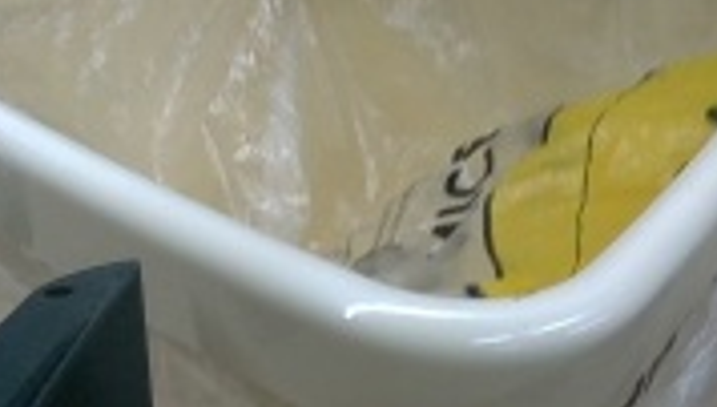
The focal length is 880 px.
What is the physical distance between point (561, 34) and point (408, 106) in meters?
0.05

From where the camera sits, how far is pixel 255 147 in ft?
0.82

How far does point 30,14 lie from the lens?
206 millimetres

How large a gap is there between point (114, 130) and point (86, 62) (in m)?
0.02

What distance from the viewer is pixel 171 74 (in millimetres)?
232

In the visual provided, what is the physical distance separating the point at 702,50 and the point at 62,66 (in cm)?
15.4

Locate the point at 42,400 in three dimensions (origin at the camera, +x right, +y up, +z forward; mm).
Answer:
(-26, -17, 73)

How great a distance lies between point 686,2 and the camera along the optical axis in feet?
0.70

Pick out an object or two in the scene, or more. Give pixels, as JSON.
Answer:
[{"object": "clear plastic bag", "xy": [292, 70]}]

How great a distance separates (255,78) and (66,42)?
0.181 ft

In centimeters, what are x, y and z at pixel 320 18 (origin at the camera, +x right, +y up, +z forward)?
(-1.1, 5.3, 25.5)

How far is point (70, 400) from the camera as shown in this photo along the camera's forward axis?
78 mm

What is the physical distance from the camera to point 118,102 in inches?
8.76

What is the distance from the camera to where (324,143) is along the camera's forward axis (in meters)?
0.26

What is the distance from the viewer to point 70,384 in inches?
3.08
